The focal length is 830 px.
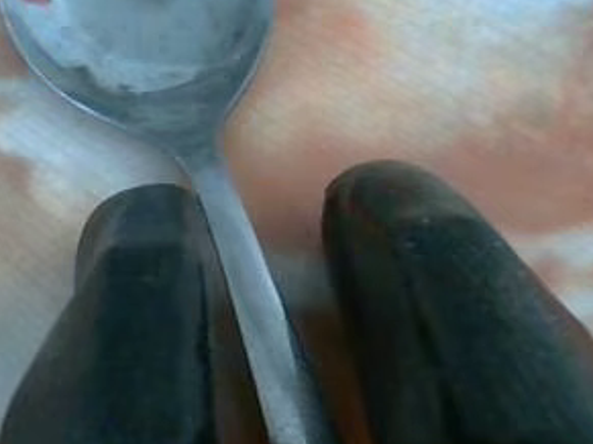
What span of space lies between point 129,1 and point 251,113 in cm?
2.5

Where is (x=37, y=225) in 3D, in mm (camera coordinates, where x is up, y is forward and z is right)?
(0, 104, -34)

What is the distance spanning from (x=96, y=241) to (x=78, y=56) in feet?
0.12

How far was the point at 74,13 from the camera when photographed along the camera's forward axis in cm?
11.9

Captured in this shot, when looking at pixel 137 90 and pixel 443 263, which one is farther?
pixel 137 90

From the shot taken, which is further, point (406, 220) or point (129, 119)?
point (129, 119)

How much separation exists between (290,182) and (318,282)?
1.4 centimetres

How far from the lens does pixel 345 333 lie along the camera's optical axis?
0.322 ft

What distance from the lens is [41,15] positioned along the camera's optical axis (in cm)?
11.9

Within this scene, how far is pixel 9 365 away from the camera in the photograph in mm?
93

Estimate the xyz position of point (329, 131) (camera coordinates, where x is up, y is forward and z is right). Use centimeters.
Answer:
(1.3, 11.6, 0.4)

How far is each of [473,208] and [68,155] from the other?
0.05 meters

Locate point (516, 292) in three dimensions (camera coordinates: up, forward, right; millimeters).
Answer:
(-7, 85, 22)

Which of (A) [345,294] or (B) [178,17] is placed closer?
(A) [345,294]

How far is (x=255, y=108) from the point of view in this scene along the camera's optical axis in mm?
122

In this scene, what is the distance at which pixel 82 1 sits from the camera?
120mm

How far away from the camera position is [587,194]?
0.378ft

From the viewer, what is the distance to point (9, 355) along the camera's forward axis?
0.09 meters

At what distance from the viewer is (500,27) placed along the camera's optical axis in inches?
5.22
